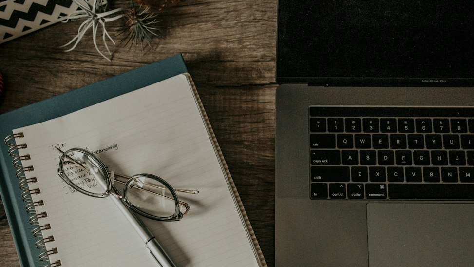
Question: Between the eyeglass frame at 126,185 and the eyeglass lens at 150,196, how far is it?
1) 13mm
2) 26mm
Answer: 2

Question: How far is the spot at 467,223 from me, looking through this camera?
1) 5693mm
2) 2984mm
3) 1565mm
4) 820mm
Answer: 4

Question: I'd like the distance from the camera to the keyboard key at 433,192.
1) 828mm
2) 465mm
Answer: 1

